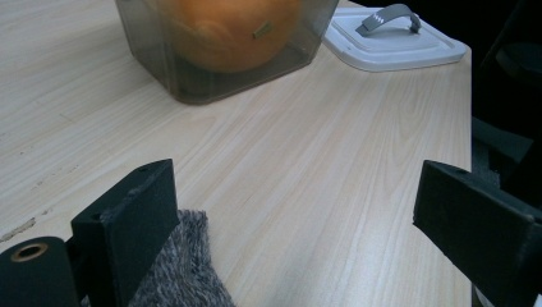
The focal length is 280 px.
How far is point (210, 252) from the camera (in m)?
0.174
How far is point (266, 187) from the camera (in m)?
0.215
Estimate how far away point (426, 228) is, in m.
0.085
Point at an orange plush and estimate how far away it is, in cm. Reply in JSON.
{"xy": [228, 35], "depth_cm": 22.9}
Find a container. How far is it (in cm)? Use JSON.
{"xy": [215, 47], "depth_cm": 23.2}
